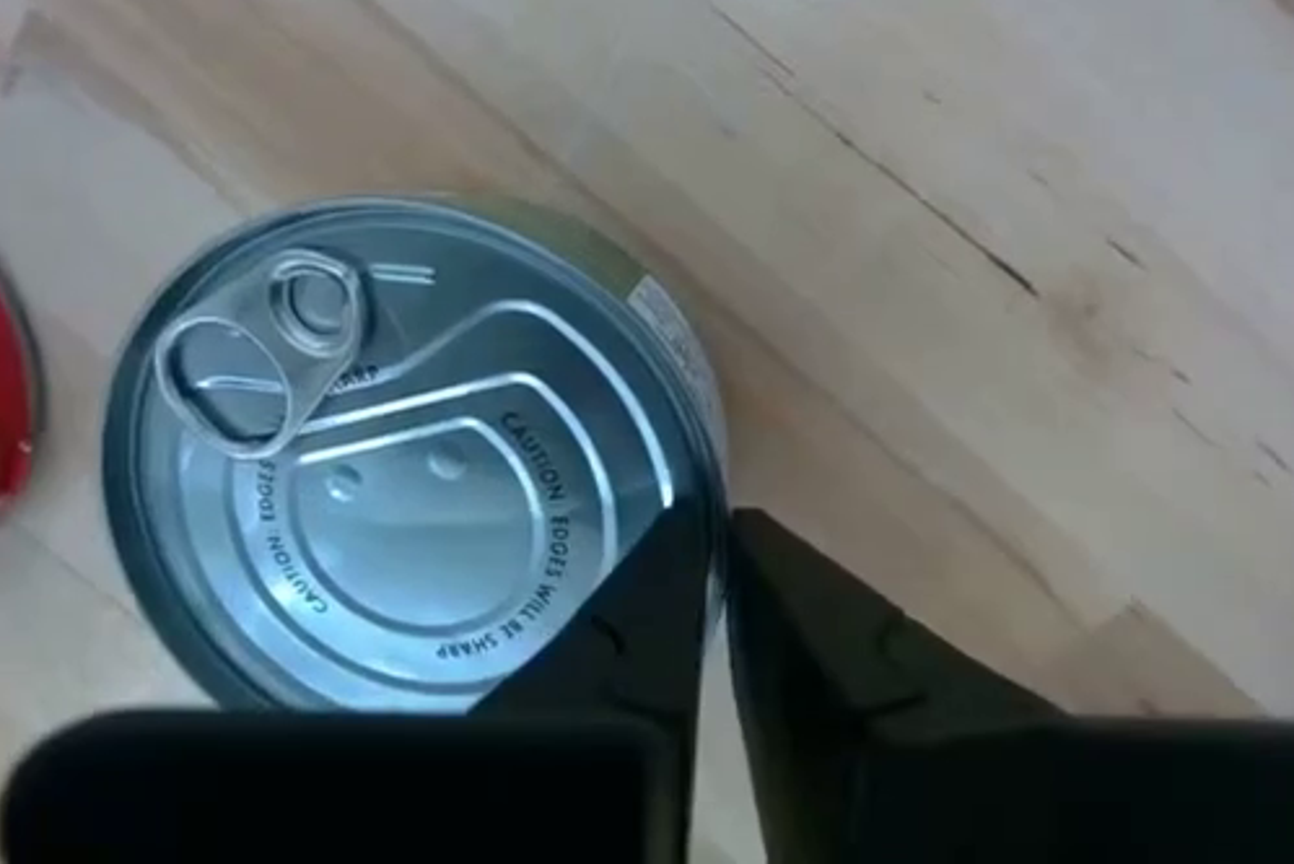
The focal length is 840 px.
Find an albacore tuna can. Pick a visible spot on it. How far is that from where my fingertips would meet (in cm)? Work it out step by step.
Where the fingertips would meet: pixel (715, 543), depth ≈ 10.9 cm
Albacore tuna can: pixel (416, 424), depth ≈ 10.4 cm
Forward = object depth − fingertip depth = 10.4 − 10.9 = -0.5 cm
Right of the fingertips ≈ -3.8 cm
Down from the fingertips ≈ -1.5 cm
Straight-line distance = √(forward² + right² + down²) = √((-0.5)² + (-3.8)² + (-1.5)²) = 4.1 cm
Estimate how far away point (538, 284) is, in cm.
10.0
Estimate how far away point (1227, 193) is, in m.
0.107
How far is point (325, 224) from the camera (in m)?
0.103
